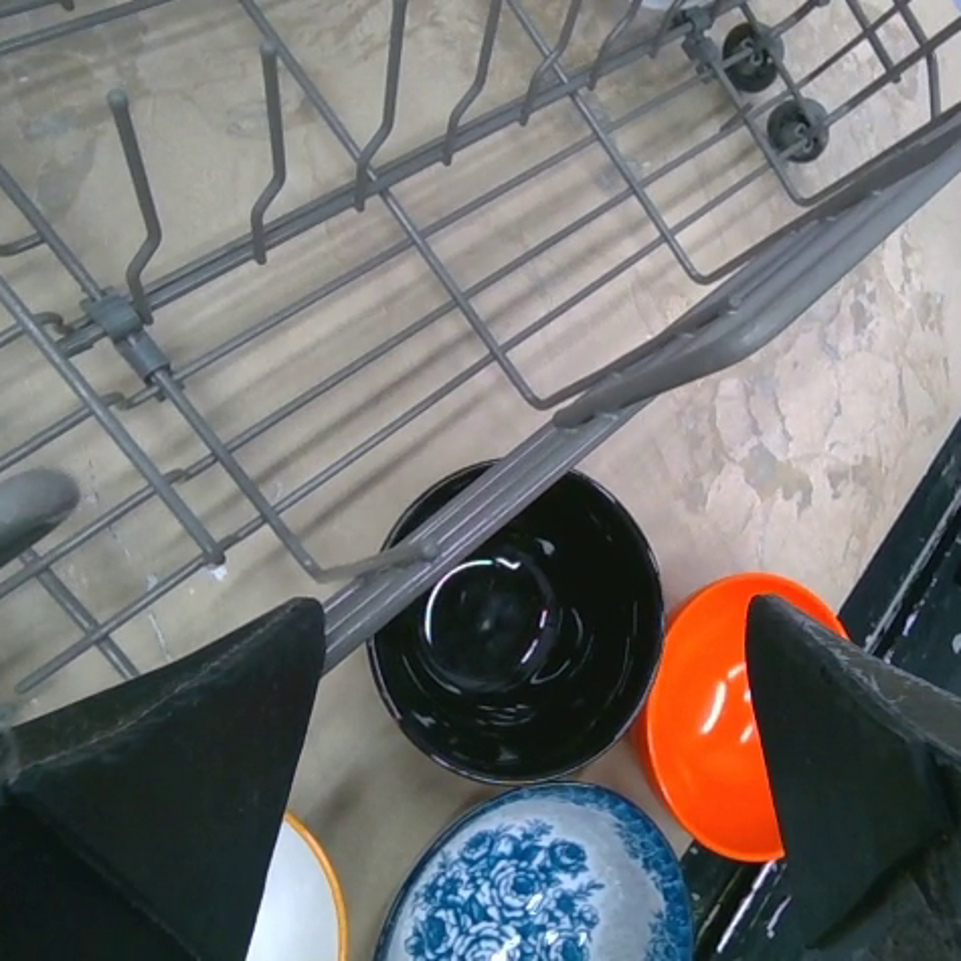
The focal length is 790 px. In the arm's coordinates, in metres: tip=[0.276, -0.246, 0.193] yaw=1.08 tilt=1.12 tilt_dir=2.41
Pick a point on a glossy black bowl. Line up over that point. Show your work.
Glossy black bowl: pixel (514, 672)
Spot straight below the gripper: (385, 636)
Error right in the picture: about 0.059 m
Error up in the picture: about -0.011 m
Picture right, in the arm's axes = (cos(yaw), sin(yaw)) = (cos(1.08), sin(1.08)) = (0.471, 0.882)
Picture up, in the arm's axes = (-sin(yaw), cos(yaw)) = (-0.882, 0.471)
Move = error right * picture right + error up * picture up = 0.059 * (0.471, 0.882) + (-0.011) * (-0.882, 0.471) = (0.037, 0.047) m
Goal = tip + move = (0.276, -0.246) + (0.037, 0.047) = (0.313, -0.199) m
Distance to move = sqrt(0.037^2 + 0.047^2) = 0.060 m
Lined up to begin with (within 0.02 m)? 0.060 >= 0.02, so no
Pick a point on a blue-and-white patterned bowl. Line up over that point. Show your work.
Blue-and-white patterned bowl: pixel (555, 870)
Spot straight below the gripper: (385, 636)
Error right in the picture: about 0.082 m
Error up in the picture: about -0.088 m
Picture right, in the arm's axes = (cos(yaw), sin(yaw)) = (cos(1.08), sin(1.08)) = (0.471, 0.882)
Picture up, in the arm's axes = (-sin(yaw), cos(yaw)) = (-0.882, 0.471)
Move = error right * picture right + error up * picture up = 0.082 * (0.471, 0.882) + (-0.088) * (-0.882, 0.471) = (0.116, 0.031) m
Goal = tip + move = (0.276, -0.246) + (0.116, 0.031) = (0.392, -0.215) m
Distance to move = sqrt(0.116^2 + 0.031^2) = 0.120 m
Lined up to begin with (within 0.02 m)? 0.120 >= 0.02, so no
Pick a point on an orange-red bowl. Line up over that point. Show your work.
Orange-red bowl: pixel (694, 729)
Spot straight below the gripper: (385, 636)
Error right in the picture: about 0.141 m
Error up in the picture: about -0.036 m
Picture right, in the arm's axes = (cos(yaw), sin(yaw)) = (cos(1.08), sin(1.08)) = (0.471, 0.882)
Picture up, in the arm's axes = (-sin(yaw), cos(yaw)) = (-0.882, 0.471)
Move = error right * picture right + error up * picture up = 0.141 * (0.471, 0.882) + (-0.036) * (-0.882, 0.471) = (0.098, 0.107) m
Goal = tip + move = (0.276, -0.246) + (0.098, 0.107) = (0.374, -0.139) m
Distance to move = sqrt(0.098^2 + 0.107^2) = 0.145 m
Lined up to begin with (within 0.02 m)? 0.145 >= 0.02, so no
